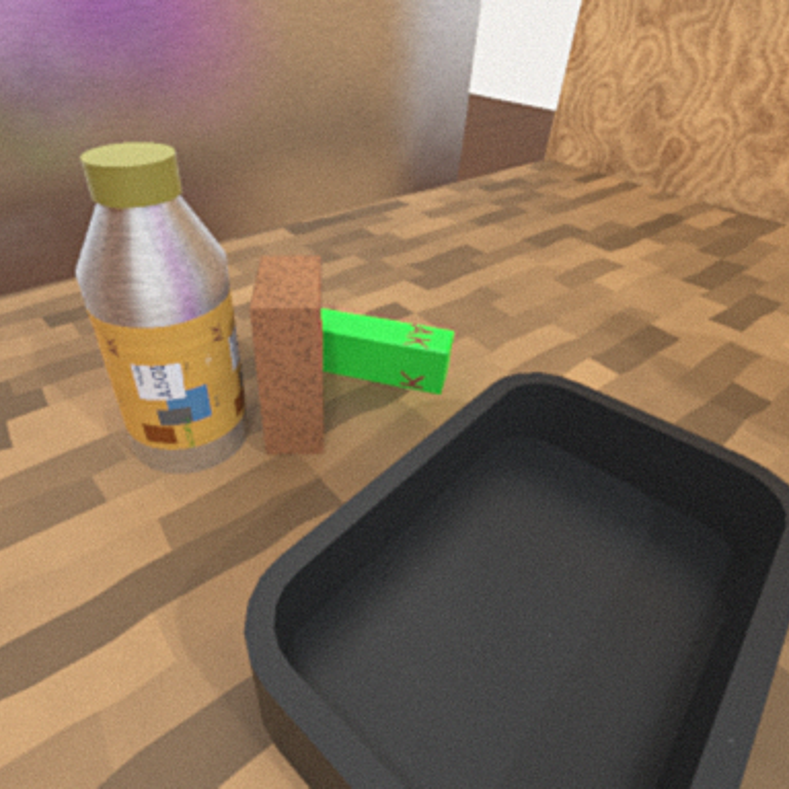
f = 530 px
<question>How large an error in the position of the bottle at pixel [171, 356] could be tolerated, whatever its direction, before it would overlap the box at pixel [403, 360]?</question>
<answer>~1.7 inches</answer>
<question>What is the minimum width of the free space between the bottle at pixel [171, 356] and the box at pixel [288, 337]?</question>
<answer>~0.4 inches</answer>
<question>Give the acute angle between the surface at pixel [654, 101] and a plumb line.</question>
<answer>~0 degrees</answer>
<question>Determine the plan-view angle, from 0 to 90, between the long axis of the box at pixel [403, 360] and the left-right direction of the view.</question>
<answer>~14 degrees</answer>
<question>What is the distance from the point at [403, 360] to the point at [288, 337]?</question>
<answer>~3.4 inches</answer>
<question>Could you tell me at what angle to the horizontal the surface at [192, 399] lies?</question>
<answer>~90 degrees</answer>
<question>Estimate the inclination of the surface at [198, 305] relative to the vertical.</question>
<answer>~0 degrees</answer>
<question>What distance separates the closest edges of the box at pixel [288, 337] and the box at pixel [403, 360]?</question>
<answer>~0.7 inches</answer>
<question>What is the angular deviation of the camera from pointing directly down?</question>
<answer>~52 degrees</answer>
